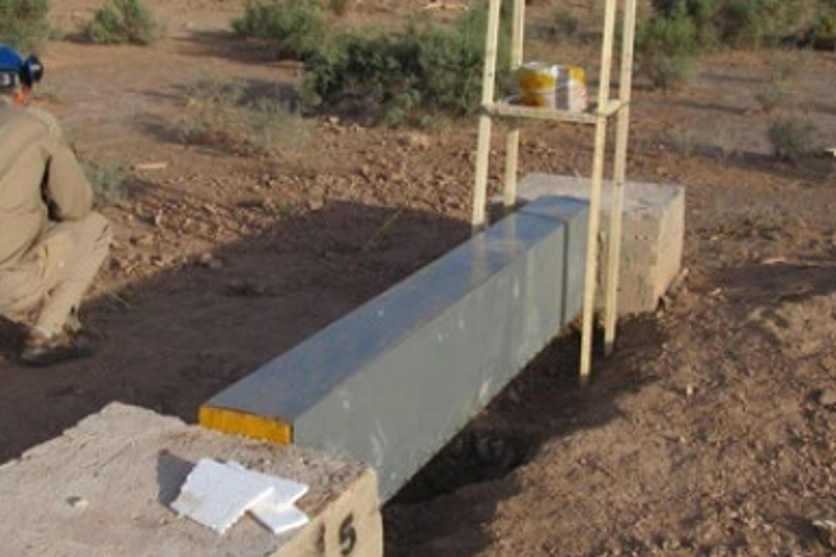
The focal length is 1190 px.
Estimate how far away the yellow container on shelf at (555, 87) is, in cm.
498.8
